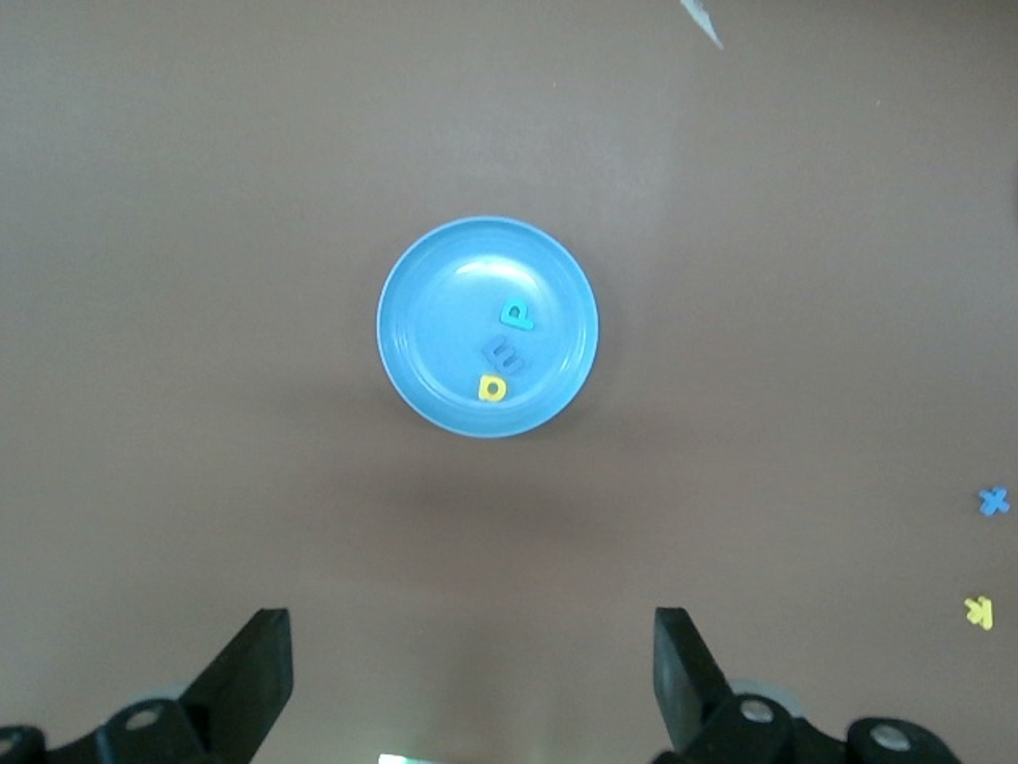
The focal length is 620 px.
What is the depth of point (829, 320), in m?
0.573
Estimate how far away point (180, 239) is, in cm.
55.9
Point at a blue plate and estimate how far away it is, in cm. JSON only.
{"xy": [485, 306], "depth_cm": 56.3}
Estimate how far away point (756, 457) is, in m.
0.599
